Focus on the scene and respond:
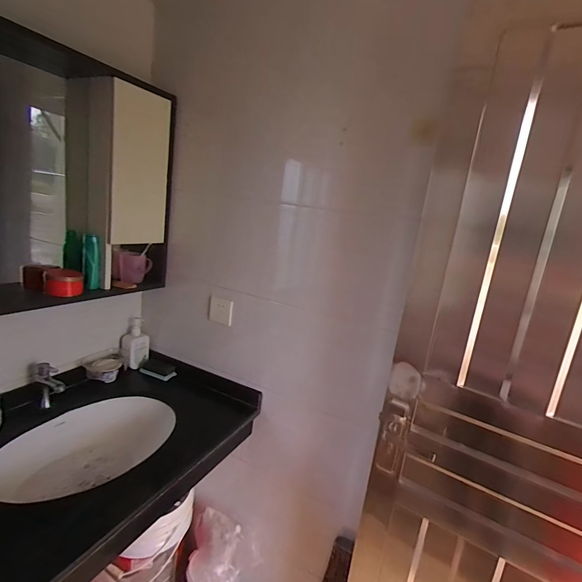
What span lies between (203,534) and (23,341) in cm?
88.2

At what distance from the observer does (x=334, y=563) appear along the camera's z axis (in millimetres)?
1119

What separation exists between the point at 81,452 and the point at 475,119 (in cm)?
128.2

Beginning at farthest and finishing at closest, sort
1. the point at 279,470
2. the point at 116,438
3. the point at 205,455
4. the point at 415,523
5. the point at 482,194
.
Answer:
the point at 279,470 > the point at 116,438 > the point at 205,455 > the point at 415,523 > the point at 482,194

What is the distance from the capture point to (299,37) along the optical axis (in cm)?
107.8

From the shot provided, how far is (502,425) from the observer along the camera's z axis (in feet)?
4.036

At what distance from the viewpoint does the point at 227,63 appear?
1.214 m

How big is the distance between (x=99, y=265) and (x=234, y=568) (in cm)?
106.5

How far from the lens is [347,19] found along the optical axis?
1.026 metres

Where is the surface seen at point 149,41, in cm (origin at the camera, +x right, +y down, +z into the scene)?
(-46.8, -82.4, 119.9)

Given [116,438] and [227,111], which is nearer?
[116,438]

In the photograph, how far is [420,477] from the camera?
138.7 centimetres

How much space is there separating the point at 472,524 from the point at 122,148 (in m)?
1.731

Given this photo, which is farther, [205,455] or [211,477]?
[211,477]

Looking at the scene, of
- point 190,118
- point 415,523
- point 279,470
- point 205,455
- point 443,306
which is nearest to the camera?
point 443,306

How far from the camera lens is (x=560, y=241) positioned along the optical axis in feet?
2.178

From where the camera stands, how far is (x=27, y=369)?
1.025m

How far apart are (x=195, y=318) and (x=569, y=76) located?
1.335 m

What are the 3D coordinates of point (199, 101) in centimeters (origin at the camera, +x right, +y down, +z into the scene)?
(-32.2, -66.5, 127.4)

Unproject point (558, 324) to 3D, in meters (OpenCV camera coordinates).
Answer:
(0.495, 0.062, 0.672)

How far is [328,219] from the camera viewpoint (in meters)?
2.167

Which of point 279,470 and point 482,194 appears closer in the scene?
point 482,194

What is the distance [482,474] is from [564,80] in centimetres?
128.5
